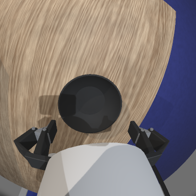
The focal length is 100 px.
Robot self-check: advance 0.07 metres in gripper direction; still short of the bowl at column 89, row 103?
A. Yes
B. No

A

